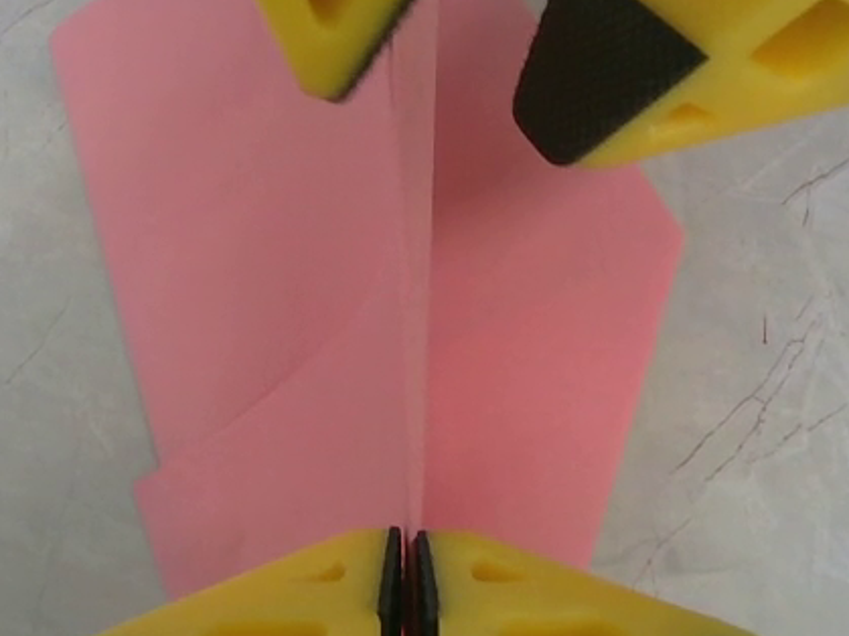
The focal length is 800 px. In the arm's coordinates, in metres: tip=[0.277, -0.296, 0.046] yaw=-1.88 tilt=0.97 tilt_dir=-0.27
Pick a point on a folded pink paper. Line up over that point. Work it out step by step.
Folded pink paper: at (272, 310)
Where the gripper would land: (421, 604)
Error right in the image ≈ -0.025 m
Error up in the image ≈ 0.049 m
Image right, in the arm's axes = (cos(yaw), sin(yaw)) = (cos(-1.88), sin(-1.88)) = (-0.304, -0.953)
Image up, in the arm's axes = (-sin(yaw), cos(yaw)) = (0.953, -0.304)
Move = error right × image right + error up × image up = -0.025 × (-0.304, -0.953) + 0.049 × (0.953, -0.304) = (0.054, 0.009) m
Target = tip + move = (0.277, -0.296) + (0.054, 0.009) = (0.331, -0.287) m
Length of the move = √(0.054² + 0.009²) = 0.055 m
Lined up before moving (within 0.02 m)? 0.055 ≥ 0.02, so no
